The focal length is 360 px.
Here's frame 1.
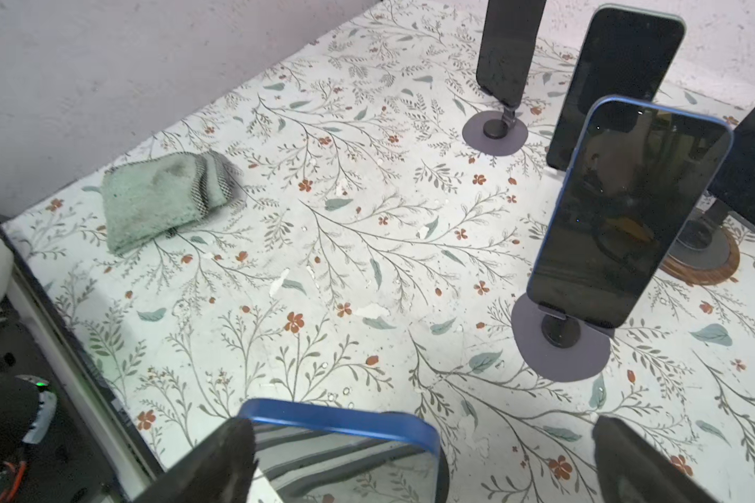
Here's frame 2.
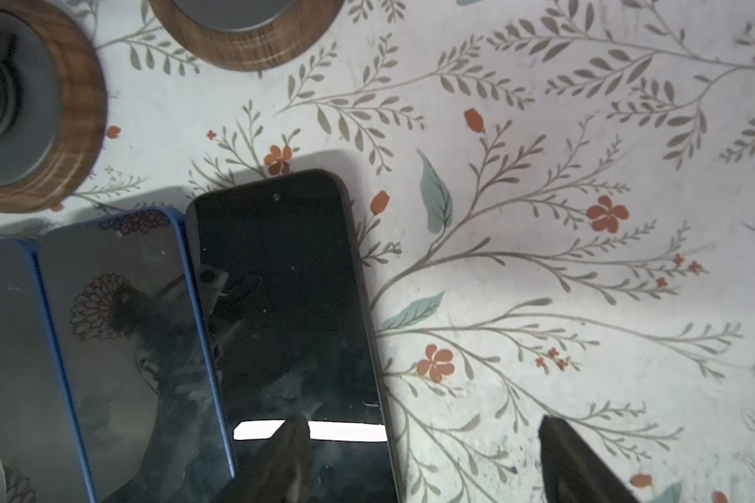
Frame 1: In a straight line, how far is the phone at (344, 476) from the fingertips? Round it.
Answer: 6 centimetres
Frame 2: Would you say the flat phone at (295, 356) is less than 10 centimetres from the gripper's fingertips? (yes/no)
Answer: yes
